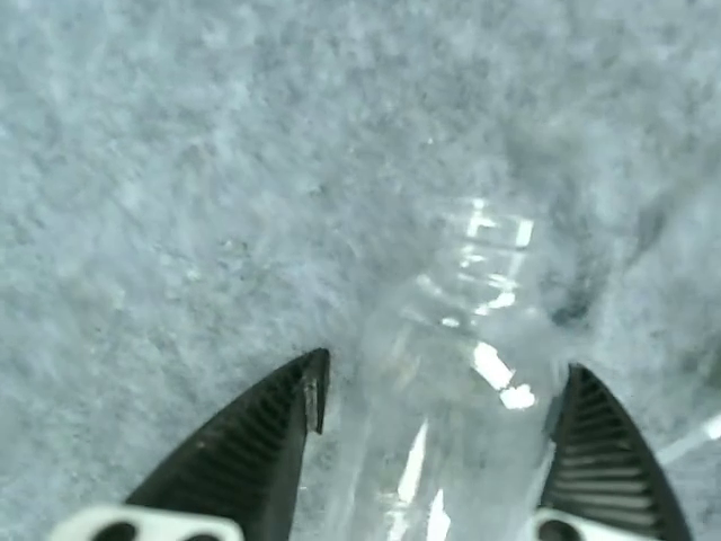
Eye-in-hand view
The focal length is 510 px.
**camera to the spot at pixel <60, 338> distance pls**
118 mm.

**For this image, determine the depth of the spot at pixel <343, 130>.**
105 mm, roughly.

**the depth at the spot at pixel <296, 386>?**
Maybe 106 mm.

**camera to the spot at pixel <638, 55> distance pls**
Its depth is about 101 mm.

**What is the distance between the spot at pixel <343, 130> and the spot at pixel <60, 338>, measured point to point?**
It's about 81 mm.

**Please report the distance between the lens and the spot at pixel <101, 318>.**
It's about 117 mm away.

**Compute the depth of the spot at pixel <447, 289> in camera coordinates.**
The depth is 118 mm.

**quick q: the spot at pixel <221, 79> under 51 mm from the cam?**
No.

